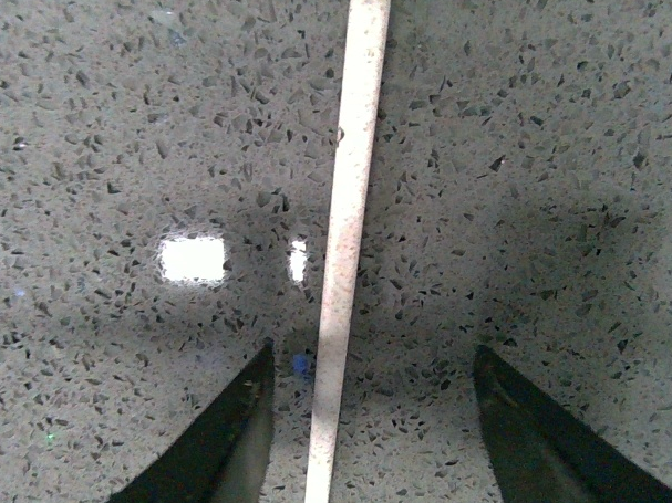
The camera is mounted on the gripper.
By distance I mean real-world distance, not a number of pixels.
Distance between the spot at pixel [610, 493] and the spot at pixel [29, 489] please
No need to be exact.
Approx. 14 cm
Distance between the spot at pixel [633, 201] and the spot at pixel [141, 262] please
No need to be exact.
Approx. 11 cm
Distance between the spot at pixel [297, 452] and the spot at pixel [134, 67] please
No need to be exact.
Approx. 10 cm
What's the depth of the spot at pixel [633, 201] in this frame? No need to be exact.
Approx. 9 cm
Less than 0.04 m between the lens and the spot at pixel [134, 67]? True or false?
False
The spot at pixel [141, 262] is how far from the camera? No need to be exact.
Approx. 10 cm
